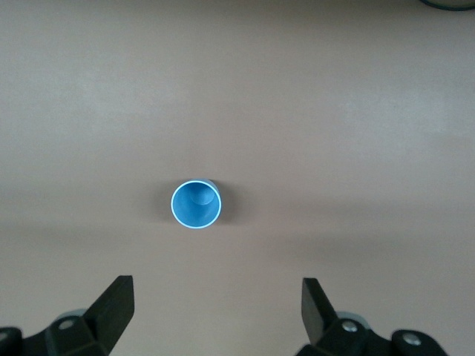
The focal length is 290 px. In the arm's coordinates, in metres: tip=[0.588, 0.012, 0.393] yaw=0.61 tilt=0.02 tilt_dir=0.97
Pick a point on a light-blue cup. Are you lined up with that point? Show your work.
Light-blue cup: pixel (197, 198)
Where the gripper would land: (228, 187)
Gap right in the picture: about -0.063 m
Gap up in the picture: about -0.020 m
Picture right, in the arm's axes = (cos(yaw), sin(yaw)) = (cos(0.61), sin(0.61)) = (0.820, 0.573)
Picture up, in the arm's axes = (-sin(yaw), cos(yaw)) = (-0.573, 0.820)
Move = gap right * picture right + gap up * picture up = -0.063 * (0.820, 0.573) + (-0.020) * (-0.573, 0.820) = (-0.040, -0.052) m
New position = tip + move = (0.588, 0.012) + (-0.040, -0.052) = (0.548, -0.040) m
Distance to move = sqrt((-0.040)^2 + (-0.052)^2) = 0.066 m
Lined up (within 0.02 m)? 0.066 >= 0.02, so no
